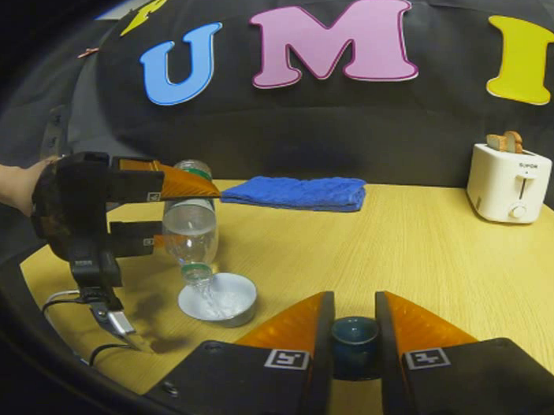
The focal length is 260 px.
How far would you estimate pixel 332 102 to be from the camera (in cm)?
53.1

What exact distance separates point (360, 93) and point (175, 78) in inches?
21.73

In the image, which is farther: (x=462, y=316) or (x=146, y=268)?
(x=146, y=268)

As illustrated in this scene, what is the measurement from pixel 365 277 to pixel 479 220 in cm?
28.8

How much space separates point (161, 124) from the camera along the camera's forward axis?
0.760 m

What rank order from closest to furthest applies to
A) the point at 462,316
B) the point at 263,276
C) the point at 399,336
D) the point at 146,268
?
the point at 399,336 < the point at 462,316 < the point at 263,276 < the point at 146,268

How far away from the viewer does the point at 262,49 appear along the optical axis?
50.9cm

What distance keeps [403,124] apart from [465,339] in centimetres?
55.1

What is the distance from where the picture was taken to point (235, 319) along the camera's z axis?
23.4 cm

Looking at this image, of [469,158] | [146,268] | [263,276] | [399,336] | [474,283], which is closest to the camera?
[399,336]

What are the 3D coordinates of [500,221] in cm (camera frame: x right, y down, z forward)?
(40.4, 3.3, 32.7)

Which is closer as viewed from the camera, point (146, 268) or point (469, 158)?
point (146, 268)

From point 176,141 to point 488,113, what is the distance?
2.937 feet

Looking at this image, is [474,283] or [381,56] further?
[381,56]

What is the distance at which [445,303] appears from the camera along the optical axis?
217 millimetres

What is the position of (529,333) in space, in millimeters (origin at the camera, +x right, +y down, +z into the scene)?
(239, 157, 124)

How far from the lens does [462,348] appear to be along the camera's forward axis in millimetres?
56

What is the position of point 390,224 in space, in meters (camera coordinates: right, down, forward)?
(0.204, 0.037, 0.422)

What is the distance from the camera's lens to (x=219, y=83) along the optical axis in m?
0.607

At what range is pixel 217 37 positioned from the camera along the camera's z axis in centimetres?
52.8

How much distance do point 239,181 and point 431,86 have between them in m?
0.609

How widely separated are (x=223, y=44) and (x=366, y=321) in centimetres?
72.9

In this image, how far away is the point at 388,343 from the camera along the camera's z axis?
78 millimetres
